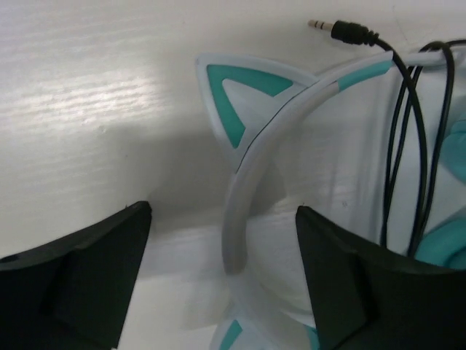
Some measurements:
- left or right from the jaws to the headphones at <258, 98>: Right.
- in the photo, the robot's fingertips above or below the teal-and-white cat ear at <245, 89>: Below.
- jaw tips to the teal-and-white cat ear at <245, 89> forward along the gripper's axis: 1.3 in.
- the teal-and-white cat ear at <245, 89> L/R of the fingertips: Right.
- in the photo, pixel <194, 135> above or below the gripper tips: Above.
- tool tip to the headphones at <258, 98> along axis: 1.2 in.
